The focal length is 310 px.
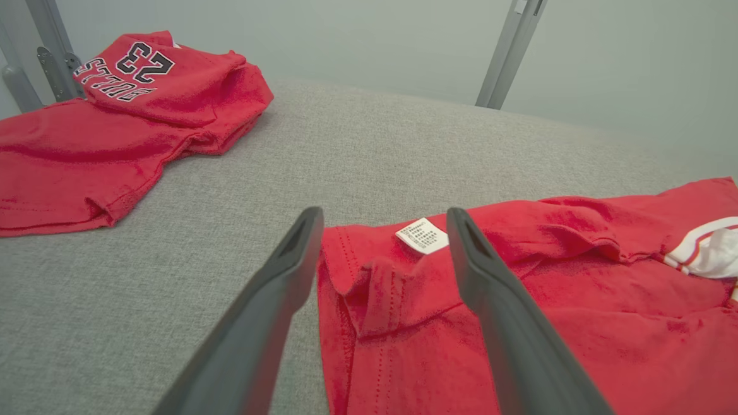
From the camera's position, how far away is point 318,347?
158 mm

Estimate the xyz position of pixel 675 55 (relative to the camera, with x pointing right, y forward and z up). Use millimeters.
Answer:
(689, 638, 342)

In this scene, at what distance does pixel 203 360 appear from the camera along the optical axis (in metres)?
0.060

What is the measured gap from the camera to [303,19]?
0.591 metres

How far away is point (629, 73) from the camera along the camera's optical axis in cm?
66.9

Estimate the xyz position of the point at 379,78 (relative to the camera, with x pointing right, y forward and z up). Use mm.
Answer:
(24, 678, 286)

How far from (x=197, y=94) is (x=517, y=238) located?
0.256 metres

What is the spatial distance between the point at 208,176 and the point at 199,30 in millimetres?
538

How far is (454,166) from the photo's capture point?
0.280 metres

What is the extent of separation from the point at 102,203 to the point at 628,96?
0.978 m

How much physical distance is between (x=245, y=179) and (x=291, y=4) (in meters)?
0.502

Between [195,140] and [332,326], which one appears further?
[195,140]

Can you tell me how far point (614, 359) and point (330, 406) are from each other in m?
0.148

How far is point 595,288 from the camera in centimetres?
18.7

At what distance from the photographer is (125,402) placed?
133 mm

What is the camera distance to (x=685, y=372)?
15.4 cm

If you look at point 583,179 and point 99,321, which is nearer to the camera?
point 99,321

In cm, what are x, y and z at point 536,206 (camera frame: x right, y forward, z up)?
(11.5, 20.9, 0.0)

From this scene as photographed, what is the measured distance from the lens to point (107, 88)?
8.69 inches

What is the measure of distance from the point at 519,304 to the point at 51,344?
204 mm

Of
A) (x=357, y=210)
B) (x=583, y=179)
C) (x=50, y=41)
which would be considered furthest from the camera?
(x=50, y=41)

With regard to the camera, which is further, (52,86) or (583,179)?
(52,86)

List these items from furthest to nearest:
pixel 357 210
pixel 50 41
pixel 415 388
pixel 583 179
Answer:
pixel 50 41
pixel 583 179
pixel 357 210
pixel 415 388
